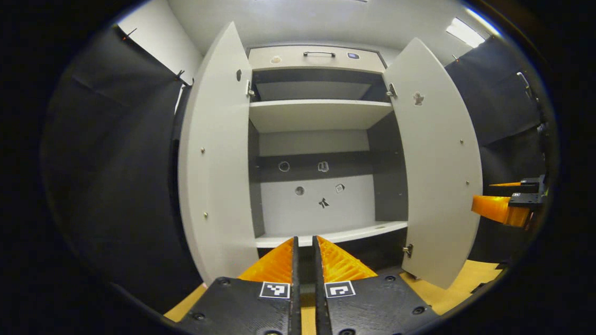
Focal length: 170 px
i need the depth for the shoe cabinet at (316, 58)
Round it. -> 41 cm
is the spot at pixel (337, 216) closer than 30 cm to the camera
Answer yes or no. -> no
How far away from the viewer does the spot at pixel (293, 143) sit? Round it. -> 67 cm
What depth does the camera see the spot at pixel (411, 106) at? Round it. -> 37 cm
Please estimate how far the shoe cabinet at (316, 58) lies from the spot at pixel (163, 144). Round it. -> 89 cm
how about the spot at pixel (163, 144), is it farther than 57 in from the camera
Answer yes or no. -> no
